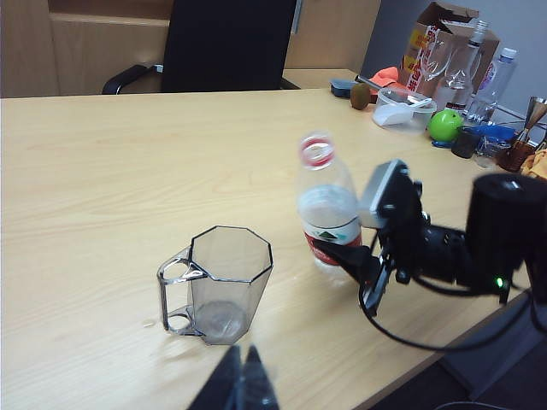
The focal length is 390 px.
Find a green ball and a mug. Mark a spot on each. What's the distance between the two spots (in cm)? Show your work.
Green ball: at (443, 125), depth ≈ 95.1 cm
Mug: at (228, 260), depth ≈ 40.4 cm
Gap in the image plane ≈ 51.7 cm
Depth gap = 95.1 - 40.4 = 54.7 cm
Total distance = √(gap in the image plane² + depth gap²) = √(51.7² + 54.7²) = 75.3 cm
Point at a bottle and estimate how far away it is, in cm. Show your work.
Position in the image: (481, 107)
Edges: (482, 81), (503, 91)
Apparent span = √((503 - 482)² + (91 - 81)²) = 23 px
Physical span ≈ 6.2 cm
Distance from the camera = focal length × physical span / apparent span = 390 × 6.2 / 23 = 105.1 cm
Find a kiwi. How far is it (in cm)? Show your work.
Position in the image: (360, 94)
Edges: (360, 83), (360, 109)
Apparent span = 109 - 83 = 26 px
Physical span ≈ 7.1 cm
Distance from the camera = focal length × physical span / apparent span = 390 × 7.1 / 26 = 106.5 cm
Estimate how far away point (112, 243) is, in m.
0.490
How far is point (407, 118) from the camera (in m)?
1.010
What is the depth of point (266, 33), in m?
1.329
